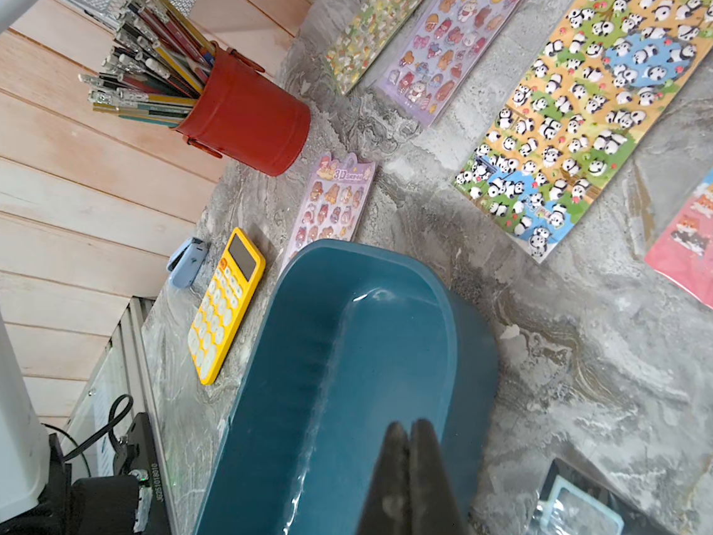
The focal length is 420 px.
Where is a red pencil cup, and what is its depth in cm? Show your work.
Pixel: (246, 121)
Endpoints: (202, 92), (304, 143)
Size in the image = sqrt((304 - 202)^2 + (143 - 92)^2) = 114 px
Real size: about 11.3 cm
Depth = focal length * real size / size in the image = 420 * 11.3 / 114 = 41.6 cm
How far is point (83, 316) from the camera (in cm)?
66.1
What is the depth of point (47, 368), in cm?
66.0
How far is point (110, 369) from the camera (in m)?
0.637
